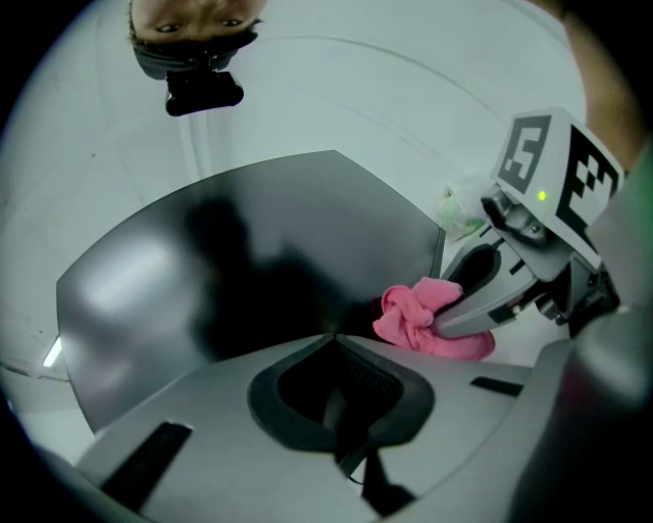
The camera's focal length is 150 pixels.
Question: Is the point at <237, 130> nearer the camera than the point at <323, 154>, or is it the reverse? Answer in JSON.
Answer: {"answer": "point at <323, 154>"}

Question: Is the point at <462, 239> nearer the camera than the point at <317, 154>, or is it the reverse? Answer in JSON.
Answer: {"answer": "point at <317, 154>"}

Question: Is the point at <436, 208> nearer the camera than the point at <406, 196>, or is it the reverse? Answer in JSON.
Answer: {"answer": "point at <436, 208>"}

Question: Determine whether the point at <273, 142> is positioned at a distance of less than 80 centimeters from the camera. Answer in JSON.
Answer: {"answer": false}

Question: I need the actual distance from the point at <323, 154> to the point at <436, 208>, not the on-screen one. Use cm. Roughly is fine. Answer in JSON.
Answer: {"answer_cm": 39}

